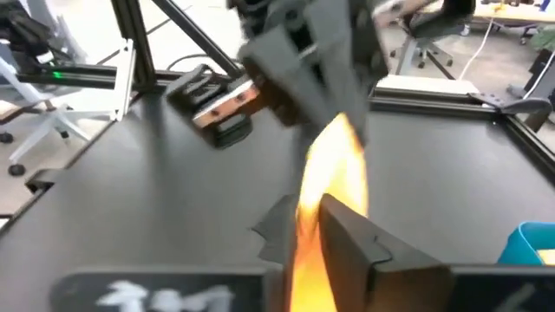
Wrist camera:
Query: Let me know the depth of the spot at pixel (521,93).
Result: It's roughly 233 centimeters from the lens.
Query: How far back from the lens is the spot at pixel (22,113)?
Result: The spot at pixel (22,113) sits about 193 centimeters away.
Query: How far off is the spot at pixel (205,74) from whoever took this picture?
Result: 17 centimeters, roughly.
